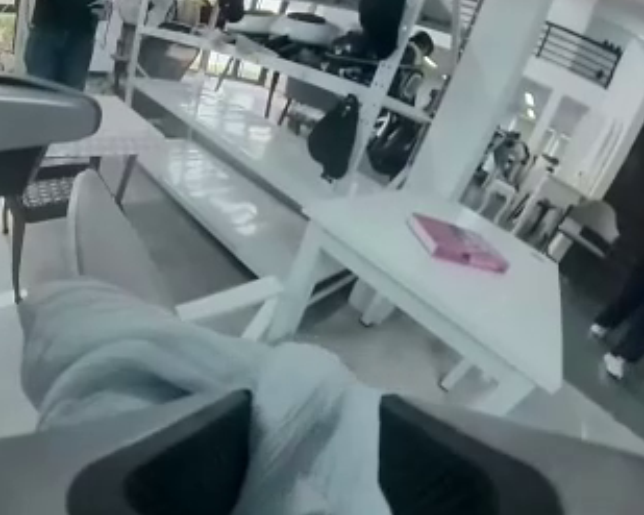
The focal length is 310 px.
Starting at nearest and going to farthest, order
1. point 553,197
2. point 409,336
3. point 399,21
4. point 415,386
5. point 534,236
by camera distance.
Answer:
point 399,21 → point 415,386 → point 409,336 → point 553,197 → point 534,236

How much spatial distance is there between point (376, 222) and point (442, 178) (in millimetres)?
668

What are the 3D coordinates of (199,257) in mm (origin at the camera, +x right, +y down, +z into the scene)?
(-639, 4, 1565)

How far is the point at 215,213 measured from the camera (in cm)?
161.8

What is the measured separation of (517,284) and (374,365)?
31.18 inches

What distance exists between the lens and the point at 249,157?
1258 mm

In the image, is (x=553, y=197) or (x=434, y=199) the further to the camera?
(x=553, y=197)

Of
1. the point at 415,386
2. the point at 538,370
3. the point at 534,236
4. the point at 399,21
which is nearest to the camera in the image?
the point at 538,370

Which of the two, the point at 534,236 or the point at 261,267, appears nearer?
the point at 261,267

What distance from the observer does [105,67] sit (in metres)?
3.36

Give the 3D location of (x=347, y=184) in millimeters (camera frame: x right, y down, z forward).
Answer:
(85, -245, 1030)

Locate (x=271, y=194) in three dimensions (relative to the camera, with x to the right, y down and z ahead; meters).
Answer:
(-0.333, -0.415, 2.037)

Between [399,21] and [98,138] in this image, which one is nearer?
[399,21]

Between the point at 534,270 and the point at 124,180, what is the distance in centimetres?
154.6

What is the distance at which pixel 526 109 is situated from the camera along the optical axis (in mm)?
4739

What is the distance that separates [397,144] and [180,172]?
1395 millimetres

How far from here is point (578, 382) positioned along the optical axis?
4.360 ft

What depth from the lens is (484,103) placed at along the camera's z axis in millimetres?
1059

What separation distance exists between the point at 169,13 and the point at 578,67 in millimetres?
7089

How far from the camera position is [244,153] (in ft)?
4.17

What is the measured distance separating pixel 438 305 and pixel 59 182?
60.80 inches

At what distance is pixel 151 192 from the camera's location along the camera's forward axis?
1887 millimetres

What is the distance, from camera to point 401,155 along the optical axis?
183.8cm
